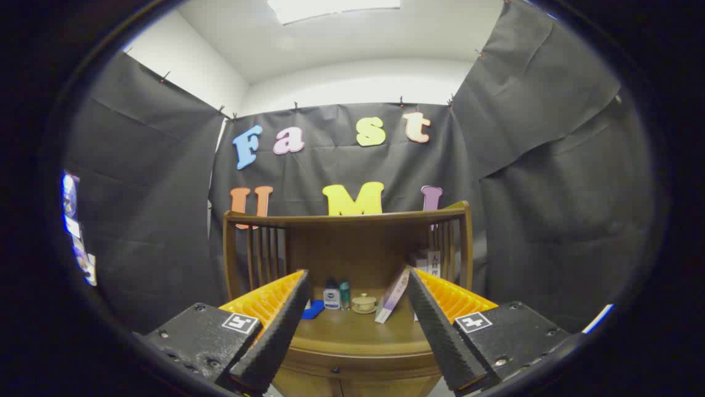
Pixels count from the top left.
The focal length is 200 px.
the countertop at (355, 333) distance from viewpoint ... 0.4 meters
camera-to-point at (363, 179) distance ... 1.1 meters
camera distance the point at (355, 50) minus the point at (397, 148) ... 0.5 meters
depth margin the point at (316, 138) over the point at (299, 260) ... 0.5 meters
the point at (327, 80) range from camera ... 1.8 meters
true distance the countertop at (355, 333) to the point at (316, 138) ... 1.2 meters
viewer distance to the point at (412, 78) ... 1.7 meters
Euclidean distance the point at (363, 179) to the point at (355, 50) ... 2.0 meters
